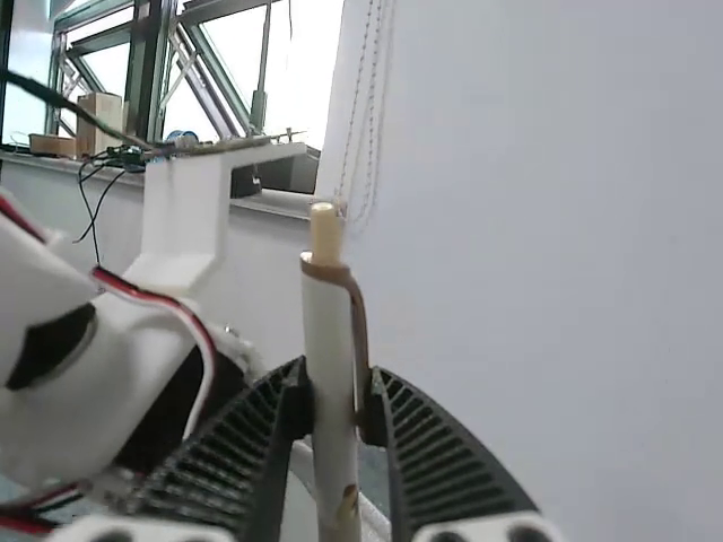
Input: 1 metre: is the surface at (468,247) farther than that from the camera?
Options: No | Yes
Output: No
Input: 0.3 metres: is the surface at (392,181) farther than that from the camera?
Options: No | Yes
Output: Yes
Input: 1 metre: is the surface at (458,367) farther than that from the camera?
Options: No | Yes
Output: No
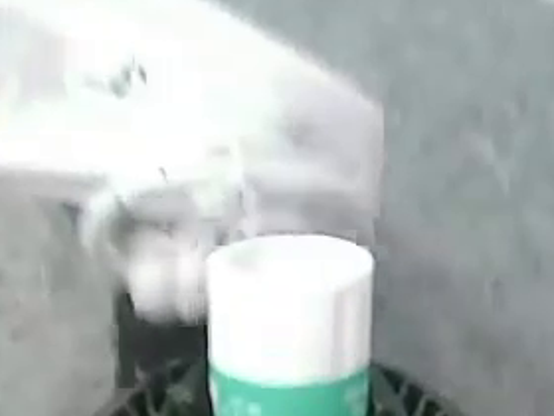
Input: 0.27 metres: is the surface at (179,409) farther than that from the camera?
Options: Yes | No
Output: No
Input: 0.7 metres: is the surface at (525,361) farther than that from the camera?
Options: No | Yes
Output: No
Input: 0.62 metres: is the surface at (537,161) farther than that from the camera?
Options: No | Yes
Output: No
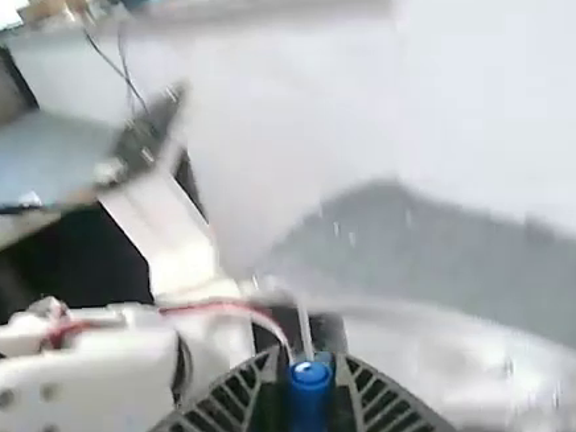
Input: 0.4 metres: is the surface at (280,101) farther than that from the camera?
Options: No | Yes
Output: Yes
Input: 0.5 metres: is the surface at (299,126) farther than that from the camera?
Options: Yes | No
Output: Yes
Input: 1 metre: is the surface at (560,241) farther than that from the camera?
Options: Yes | No
Output: No
